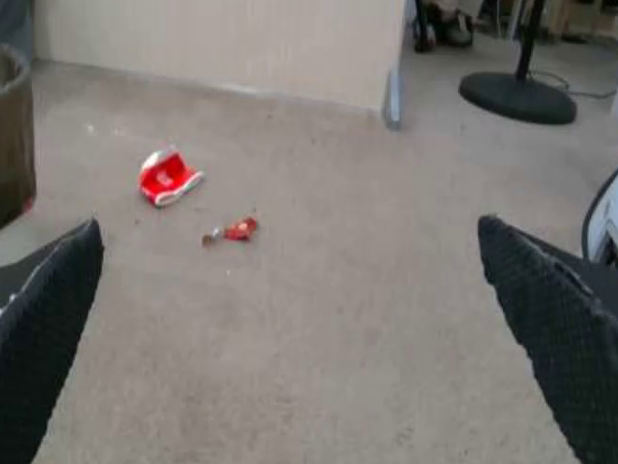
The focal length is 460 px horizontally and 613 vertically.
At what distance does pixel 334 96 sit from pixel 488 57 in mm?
1290

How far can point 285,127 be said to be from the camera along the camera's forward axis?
1.311 meters

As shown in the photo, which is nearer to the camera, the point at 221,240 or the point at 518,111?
the point at 221,240

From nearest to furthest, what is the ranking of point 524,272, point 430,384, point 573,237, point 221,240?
point 524,272 → point 430,384 → point 221,240 → point 573,237

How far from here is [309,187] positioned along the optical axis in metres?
1.062

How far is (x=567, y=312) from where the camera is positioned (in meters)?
0.098

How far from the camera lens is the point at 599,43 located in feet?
10.518

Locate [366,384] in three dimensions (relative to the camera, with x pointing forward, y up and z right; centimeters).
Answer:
(64.4, -16.0, 8.0)

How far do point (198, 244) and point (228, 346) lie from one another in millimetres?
224

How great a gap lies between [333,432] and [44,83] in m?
1.278

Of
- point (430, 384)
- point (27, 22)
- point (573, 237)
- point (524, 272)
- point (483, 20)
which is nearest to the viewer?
point (524, 272)

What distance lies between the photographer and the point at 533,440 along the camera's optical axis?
623mm

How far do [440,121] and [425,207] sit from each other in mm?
561

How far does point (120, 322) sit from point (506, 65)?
2.203m

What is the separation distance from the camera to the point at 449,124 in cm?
152.4

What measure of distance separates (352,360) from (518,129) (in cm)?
117.5

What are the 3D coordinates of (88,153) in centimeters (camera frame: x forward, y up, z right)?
(102.5, 14.1, -52.8)

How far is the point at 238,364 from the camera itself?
62.8 centimetres

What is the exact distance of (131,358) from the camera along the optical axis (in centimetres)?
60.2

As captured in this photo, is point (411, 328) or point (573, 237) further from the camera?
point (573, 237)

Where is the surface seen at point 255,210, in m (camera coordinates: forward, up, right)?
(0.947, 0.033, -0.113)

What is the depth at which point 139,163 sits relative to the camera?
1.030 m
